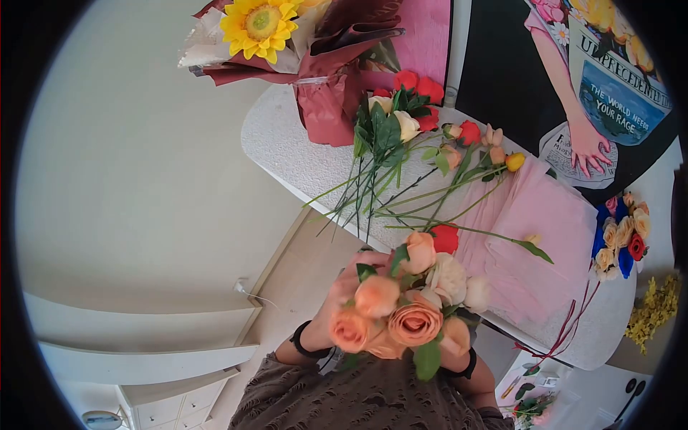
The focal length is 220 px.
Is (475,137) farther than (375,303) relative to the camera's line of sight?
Yes

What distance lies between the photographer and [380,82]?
456 millimetres

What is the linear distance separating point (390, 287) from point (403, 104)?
0.39m

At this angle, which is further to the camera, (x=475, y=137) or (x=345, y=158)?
(x=345, y=158)

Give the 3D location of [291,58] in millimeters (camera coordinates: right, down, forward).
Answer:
(-81, -213, 228)

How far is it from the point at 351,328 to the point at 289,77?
13.18 inches

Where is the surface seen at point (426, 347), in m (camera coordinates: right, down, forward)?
(0.064, 0.109, 0.156)

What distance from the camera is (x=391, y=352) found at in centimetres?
16.3

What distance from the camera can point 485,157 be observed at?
38.2cm

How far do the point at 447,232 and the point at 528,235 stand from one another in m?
0.16

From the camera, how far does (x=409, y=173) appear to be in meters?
0.42

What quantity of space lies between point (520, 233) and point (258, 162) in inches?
23.87

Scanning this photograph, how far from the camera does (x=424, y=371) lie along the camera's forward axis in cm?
14.0

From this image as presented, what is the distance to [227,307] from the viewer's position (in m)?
1.13

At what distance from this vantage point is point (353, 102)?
14.80 inches

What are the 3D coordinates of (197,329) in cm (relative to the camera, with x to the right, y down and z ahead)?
(-96.0, 68.1, 98.3)

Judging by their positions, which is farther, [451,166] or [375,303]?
[451,166]

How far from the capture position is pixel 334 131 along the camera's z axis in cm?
42.1

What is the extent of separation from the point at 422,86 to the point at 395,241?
1.046 ft

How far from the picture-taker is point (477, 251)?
34.7 centimetres

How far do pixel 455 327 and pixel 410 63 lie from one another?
480mm
